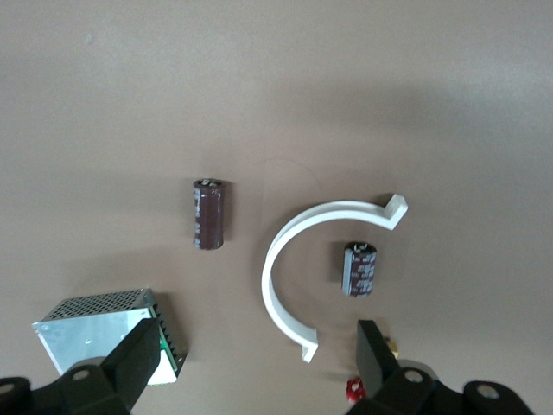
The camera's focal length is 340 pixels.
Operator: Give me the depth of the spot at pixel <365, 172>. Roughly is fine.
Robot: 12 inches
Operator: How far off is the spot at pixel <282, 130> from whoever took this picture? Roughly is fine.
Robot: 12 inches
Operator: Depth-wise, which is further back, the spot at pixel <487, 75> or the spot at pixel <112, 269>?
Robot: the spot at pixel <112, 269>
